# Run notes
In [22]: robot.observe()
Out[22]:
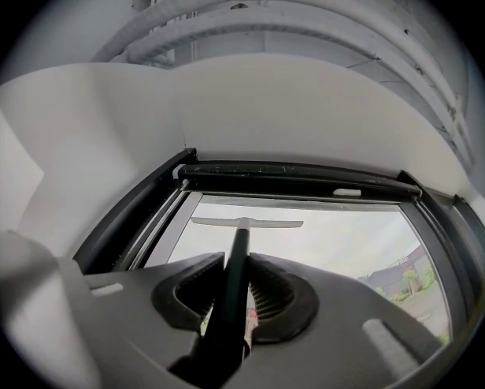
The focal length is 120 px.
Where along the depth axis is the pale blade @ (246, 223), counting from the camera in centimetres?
Looks like 16.6 cm.

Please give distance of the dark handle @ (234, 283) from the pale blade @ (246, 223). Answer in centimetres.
It comes to 8.9 cm.

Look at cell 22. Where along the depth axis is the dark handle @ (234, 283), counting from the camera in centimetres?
It's 8.4 cm away.

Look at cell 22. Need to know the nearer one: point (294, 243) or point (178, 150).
Point (294, 243) is closest.

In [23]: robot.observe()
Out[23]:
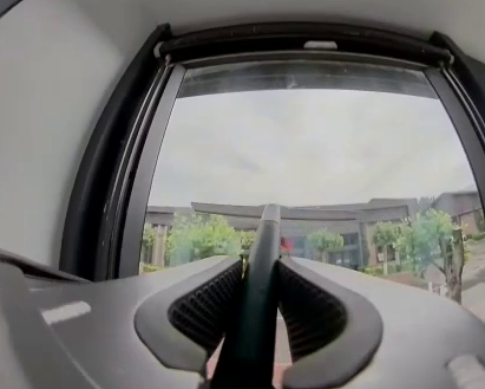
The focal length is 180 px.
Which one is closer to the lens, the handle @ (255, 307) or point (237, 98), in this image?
The handle @ (255, 307) is closer.

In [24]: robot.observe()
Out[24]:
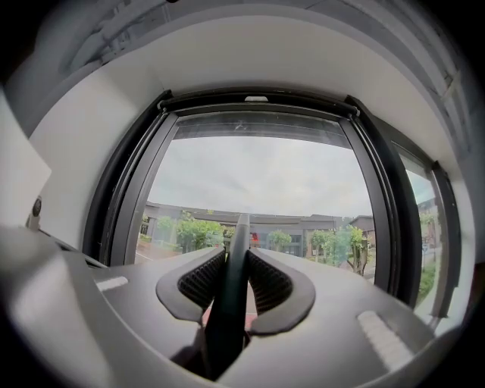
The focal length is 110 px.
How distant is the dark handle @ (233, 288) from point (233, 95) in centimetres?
It comes to 48.4 cm.

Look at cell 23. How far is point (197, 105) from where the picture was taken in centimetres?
41.7 cm.

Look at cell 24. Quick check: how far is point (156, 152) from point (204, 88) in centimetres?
Around 36.1 cm, point to point.

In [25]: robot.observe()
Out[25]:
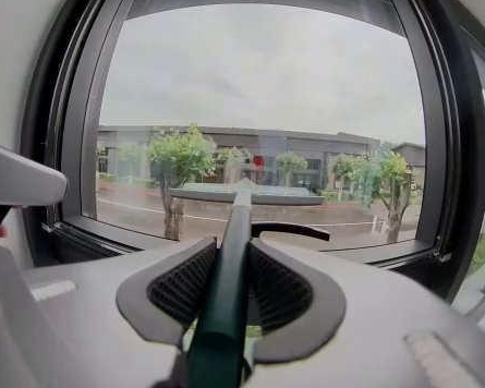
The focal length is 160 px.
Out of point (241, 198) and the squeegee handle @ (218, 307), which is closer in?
It's the squeegee handle @ (218, 307).

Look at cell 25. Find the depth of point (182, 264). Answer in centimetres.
Around 7.3 cm.

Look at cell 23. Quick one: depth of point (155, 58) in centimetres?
35.5 cm or so.

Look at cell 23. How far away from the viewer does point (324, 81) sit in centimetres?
That's 37.0 cm.

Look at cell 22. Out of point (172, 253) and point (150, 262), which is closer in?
Point (150, 262), by the look of it.

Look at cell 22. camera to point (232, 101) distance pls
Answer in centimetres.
It's about 26.8 cm away.

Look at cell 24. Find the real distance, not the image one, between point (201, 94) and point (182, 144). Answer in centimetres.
It comes to 20.6 cm.

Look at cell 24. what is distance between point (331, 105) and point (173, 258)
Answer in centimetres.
My estimate is 57.5 cm.

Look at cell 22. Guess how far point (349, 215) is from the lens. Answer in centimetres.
27.5 cm, roughly.

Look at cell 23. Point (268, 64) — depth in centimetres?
About 40.8 cm from the camera.

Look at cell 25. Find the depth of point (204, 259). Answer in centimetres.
9.3 cm.

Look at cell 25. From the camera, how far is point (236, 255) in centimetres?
It's roughly 10.6 cm from the lens.

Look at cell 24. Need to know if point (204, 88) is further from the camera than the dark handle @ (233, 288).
yes

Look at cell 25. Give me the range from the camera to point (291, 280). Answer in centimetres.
Somewhere near 7.1 cm.

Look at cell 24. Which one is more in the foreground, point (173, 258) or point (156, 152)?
That's point (173, 258).

